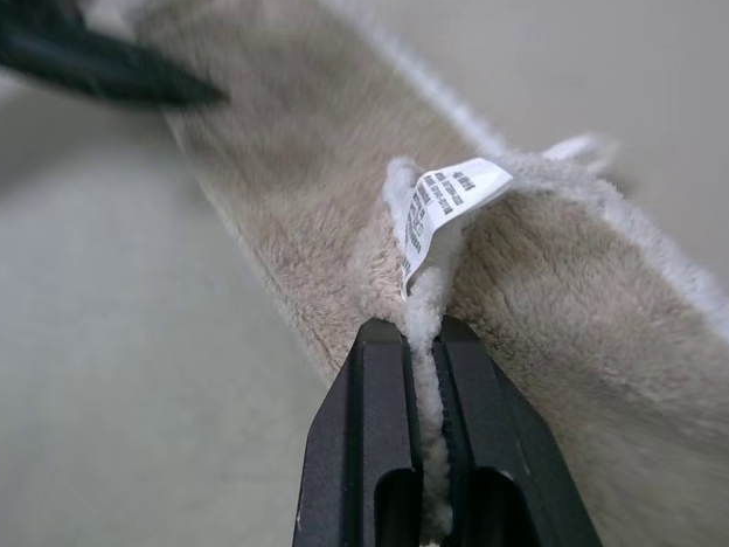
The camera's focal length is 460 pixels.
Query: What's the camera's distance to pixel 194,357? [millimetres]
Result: 163 mm
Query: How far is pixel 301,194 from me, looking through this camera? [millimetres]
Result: 142 mm
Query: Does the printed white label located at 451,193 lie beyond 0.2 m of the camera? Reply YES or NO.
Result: NO
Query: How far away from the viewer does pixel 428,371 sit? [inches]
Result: 2.9 in
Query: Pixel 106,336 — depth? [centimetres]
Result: 17.0 cm
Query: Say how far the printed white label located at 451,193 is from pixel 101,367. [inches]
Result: 5.8 in
